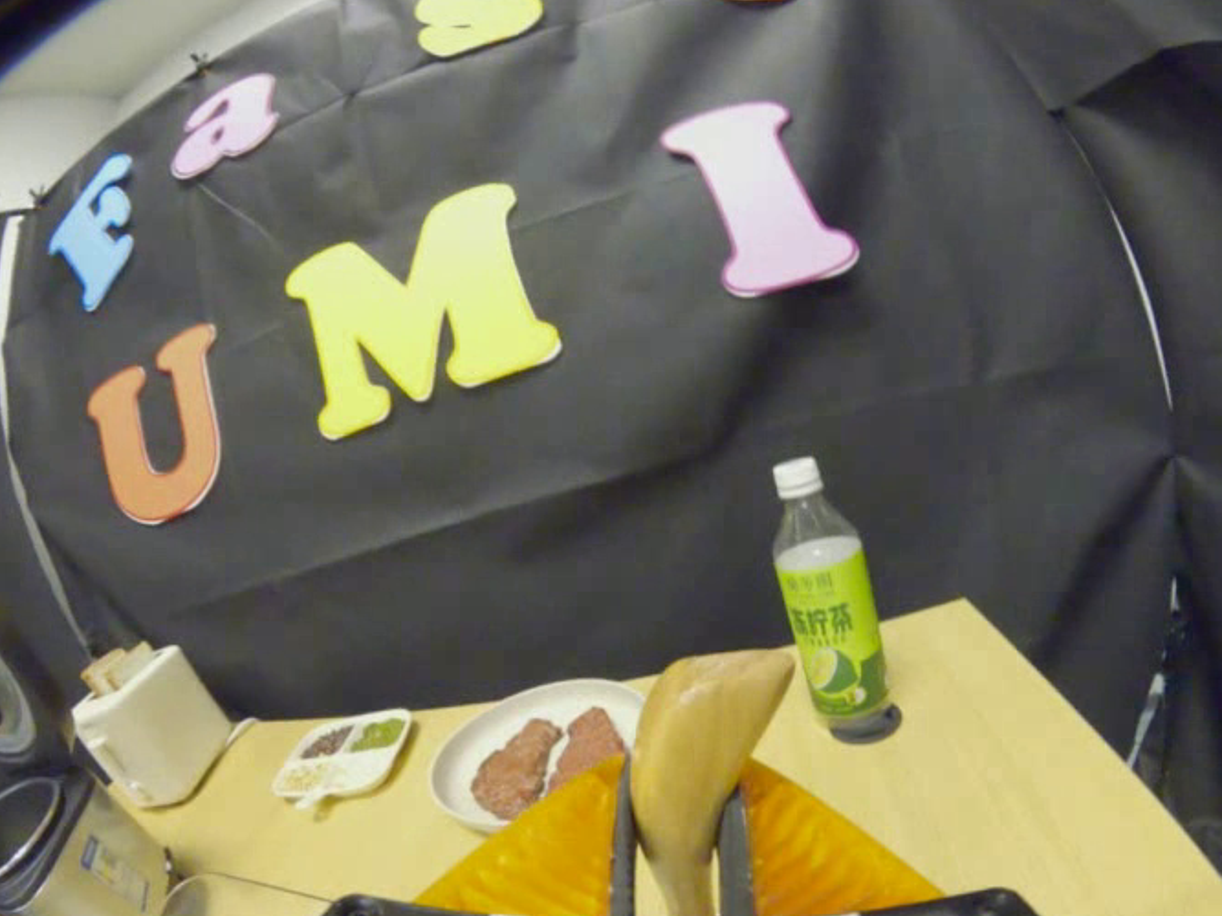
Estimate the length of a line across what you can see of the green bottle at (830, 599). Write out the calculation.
Physical size: about 6.3 cm
Endpoints: (784, 609), (872, 592)
Apparent size = sqrt((872 - 784)^2 + (609 - 592)^2) = 90 px
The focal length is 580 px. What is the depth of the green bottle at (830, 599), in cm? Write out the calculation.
Depth = focal length * physical size / apparent size = 580 * 6.3 / 90 = 40.6 cm
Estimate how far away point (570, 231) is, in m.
0.630
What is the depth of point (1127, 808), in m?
0.228
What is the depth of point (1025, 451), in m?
0.635
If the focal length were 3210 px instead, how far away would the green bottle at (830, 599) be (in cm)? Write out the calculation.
Depth = focal length * physical size / apparent size = 3210 * 6.3 / 90 = 224.7 cm
